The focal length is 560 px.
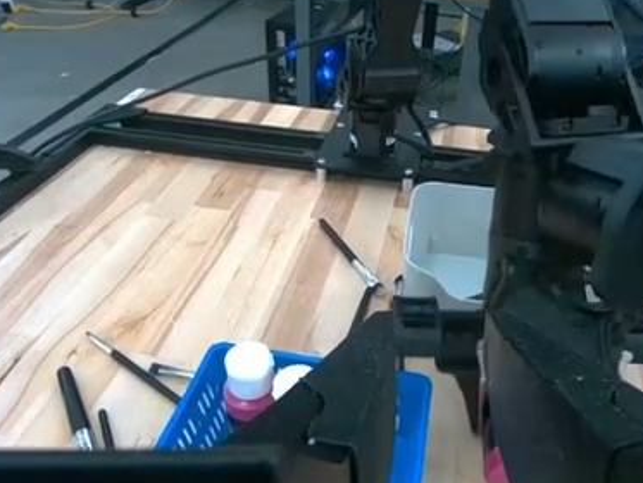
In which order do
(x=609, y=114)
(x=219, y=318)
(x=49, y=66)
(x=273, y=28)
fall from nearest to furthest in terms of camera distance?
(x=609, y=114) < (x=219, y=318) < (x=273, y=28) < (x=49, y=66)

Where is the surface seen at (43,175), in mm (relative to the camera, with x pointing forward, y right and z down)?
(689, -317, -77)

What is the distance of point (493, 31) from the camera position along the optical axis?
12.03 inches

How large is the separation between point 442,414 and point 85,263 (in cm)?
36.8

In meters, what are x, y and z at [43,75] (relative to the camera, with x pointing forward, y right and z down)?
(3.366, -1.551, -0.942)

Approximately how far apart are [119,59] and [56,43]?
1.763 ft

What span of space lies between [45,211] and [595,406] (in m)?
0.667

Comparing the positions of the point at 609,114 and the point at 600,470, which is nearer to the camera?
the point at 600,470

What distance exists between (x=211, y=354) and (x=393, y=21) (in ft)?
1.198

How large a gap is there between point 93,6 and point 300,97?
9.735 ft

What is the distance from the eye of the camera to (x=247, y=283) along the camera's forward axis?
540 mm

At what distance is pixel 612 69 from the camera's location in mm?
285

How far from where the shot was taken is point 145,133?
2.517 feet

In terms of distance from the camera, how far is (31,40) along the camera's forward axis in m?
3.837

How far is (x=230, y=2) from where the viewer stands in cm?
442.3

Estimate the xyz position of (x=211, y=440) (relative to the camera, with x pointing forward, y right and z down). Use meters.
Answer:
(0.387, -0.072, 0.133)

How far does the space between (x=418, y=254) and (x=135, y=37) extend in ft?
12.807

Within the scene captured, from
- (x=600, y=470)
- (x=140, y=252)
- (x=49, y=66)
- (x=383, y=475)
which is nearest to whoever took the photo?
(x=600, y=470)

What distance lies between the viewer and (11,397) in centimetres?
43.9

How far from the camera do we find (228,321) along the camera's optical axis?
1.639ft

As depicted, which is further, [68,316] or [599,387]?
[68,316]

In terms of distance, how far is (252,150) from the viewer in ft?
2.393

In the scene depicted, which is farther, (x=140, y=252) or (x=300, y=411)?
(x=140, y=252)
